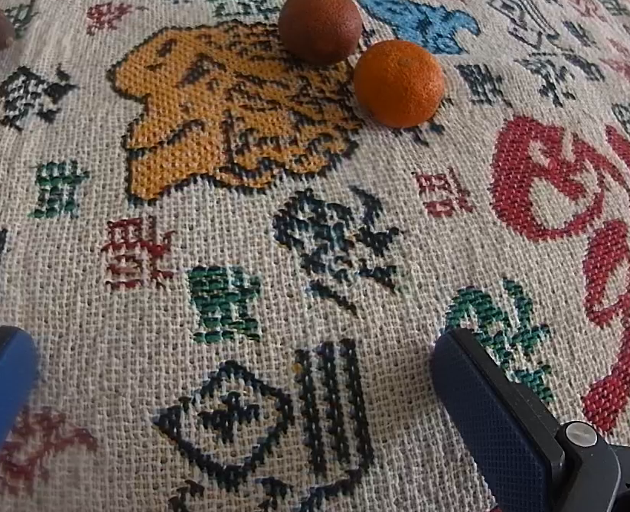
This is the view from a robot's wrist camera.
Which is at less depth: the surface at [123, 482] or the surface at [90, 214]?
the surface at [123, 482]
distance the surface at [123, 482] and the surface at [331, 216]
9.0 centimeters
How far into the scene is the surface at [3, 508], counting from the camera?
8.2 centimeters
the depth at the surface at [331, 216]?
13.7 centimeters
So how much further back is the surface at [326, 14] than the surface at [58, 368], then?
5.0 centimeters
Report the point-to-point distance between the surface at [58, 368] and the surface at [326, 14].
14.3 centimeters
